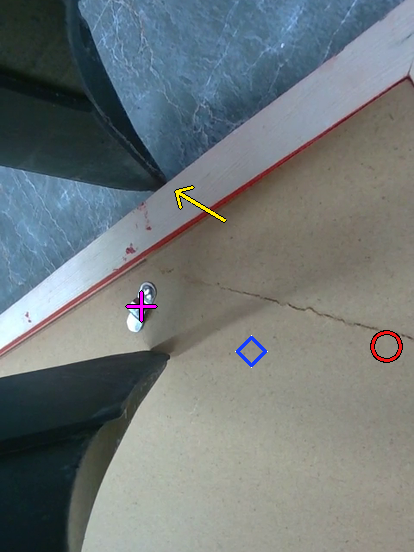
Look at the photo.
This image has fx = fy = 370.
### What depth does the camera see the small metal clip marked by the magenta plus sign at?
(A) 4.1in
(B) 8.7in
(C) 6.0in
(C) 6.0in

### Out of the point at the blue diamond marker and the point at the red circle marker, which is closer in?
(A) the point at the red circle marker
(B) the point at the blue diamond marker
(A) the point at the red circle marker

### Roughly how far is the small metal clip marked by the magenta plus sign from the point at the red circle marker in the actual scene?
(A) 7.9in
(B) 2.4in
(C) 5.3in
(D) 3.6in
(D) 3.6in

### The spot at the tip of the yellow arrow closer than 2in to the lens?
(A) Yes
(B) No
(B) No

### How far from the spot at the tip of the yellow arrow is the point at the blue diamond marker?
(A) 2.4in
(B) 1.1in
(A) 2.4in

